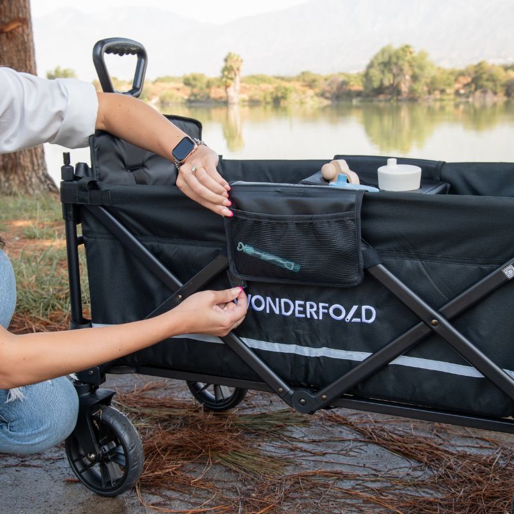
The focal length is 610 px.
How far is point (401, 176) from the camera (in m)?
1.386
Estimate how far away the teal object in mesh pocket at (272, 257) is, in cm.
111.2
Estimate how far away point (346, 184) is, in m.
1.294
